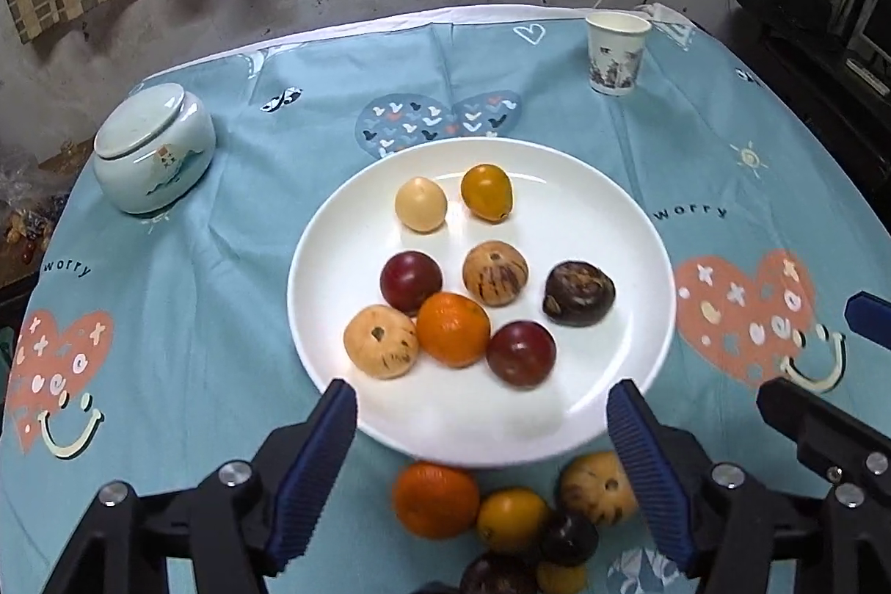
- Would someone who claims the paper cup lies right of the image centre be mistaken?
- no
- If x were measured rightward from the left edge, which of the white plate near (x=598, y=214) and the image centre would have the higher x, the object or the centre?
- the object
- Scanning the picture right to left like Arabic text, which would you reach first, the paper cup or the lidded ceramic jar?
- the paper cup
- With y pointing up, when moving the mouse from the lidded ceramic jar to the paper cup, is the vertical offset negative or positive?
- positive
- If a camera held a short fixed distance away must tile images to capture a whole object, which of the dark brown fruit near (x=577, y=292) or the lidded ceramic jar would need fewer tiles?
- the dark brown fruit
